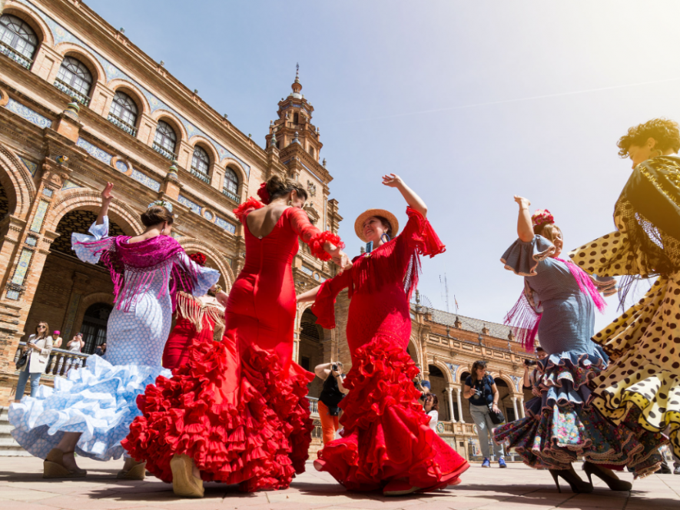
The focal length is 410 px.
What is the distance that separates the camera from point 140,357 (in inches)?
114

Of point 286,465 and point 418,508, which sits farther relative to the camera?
point 286,465

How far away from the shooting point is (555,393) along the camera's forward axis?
7.20 ft

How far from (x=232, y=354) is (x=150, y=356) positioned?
3.61 feet

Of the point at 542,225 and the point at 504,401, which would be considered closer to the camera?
the point at 542,225

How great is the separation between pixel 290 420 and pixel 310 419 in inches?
7.8

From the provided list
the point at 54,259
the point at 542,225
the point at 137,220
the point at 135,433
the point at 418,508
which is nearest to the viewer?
the point at 418,508

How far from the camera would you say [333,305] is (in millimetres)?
2968

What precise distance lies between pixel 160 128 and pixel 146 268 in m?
13.7

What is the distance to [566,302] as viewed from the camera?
2536mm

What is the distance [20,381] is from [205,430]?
22.8 ft

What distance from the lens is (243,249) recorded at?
14450 millimetres

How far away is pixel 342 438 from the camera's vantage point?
226cm

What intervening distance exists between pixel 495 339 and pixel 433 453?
111 feet

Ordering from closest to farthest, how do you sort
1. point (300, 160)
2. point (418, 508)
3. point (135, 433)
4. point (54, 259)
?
point (418, 508) < point (135, 433) < point (54, 259) < point (300, 160)

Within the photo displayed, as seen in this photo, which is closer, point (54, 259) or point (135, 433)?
point (135, 433)

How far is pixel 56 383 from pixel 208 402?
124cm

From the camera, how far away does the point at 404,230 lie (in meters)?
2.65

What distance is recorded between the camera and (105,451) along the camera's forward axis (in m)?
2.43

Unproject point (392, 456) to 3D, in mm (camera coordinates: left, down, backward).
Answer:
(-270, 1039, -2090)

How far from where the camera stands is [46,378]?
321 inches

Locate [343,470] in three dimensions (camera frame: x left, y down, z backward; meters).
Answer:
(-0.02, 1.16, -2.20)

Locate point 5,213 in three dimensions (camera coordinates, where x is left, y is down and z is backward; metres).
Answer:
(9.50, -1.19, -11.89)
